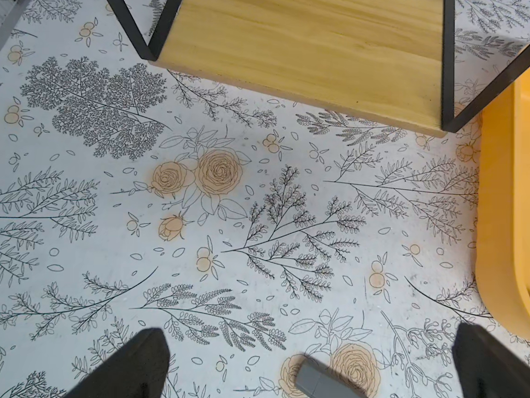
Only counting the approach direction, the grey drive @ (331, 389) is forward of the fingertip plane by 0.063 metres.
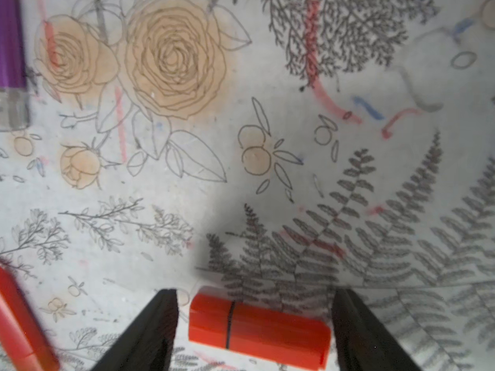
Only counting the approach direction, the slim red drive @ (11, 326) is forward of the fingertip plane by 0.013 metres.
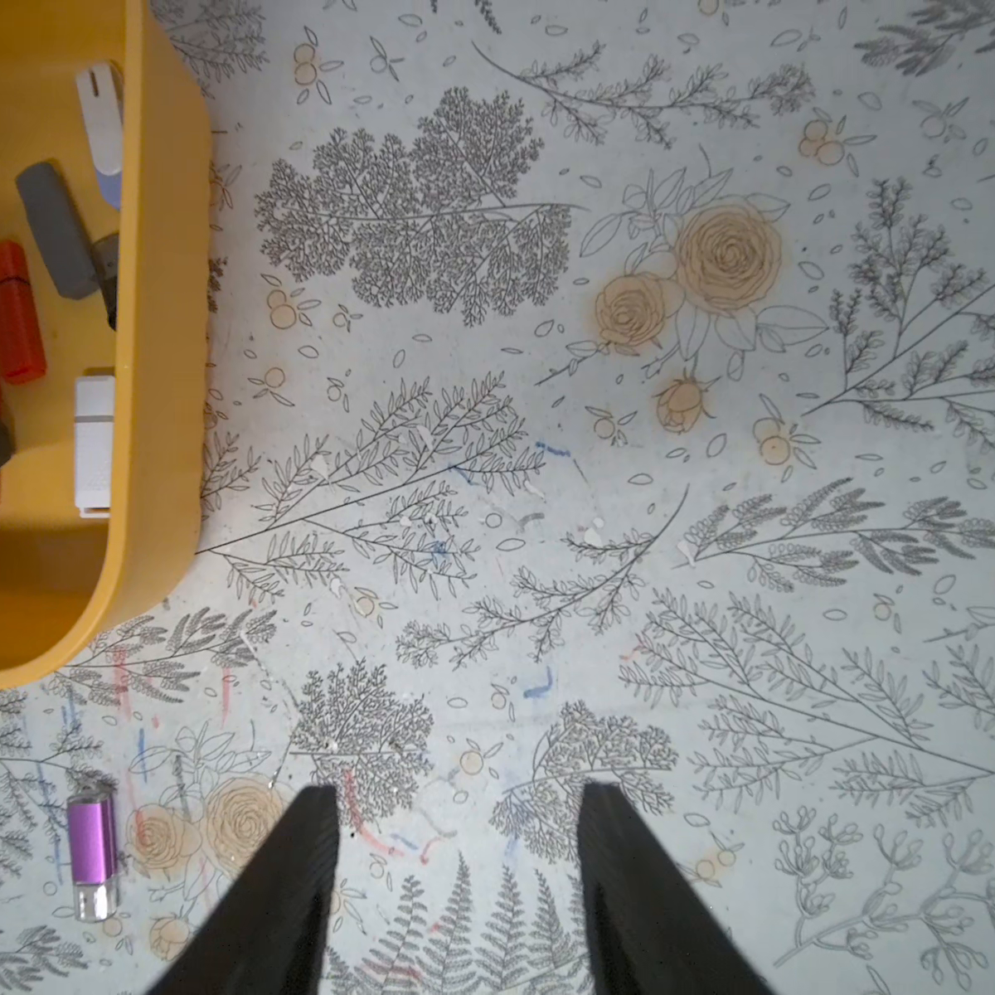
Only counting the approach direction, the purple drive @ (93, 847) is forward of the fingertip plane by 0.084 metres.
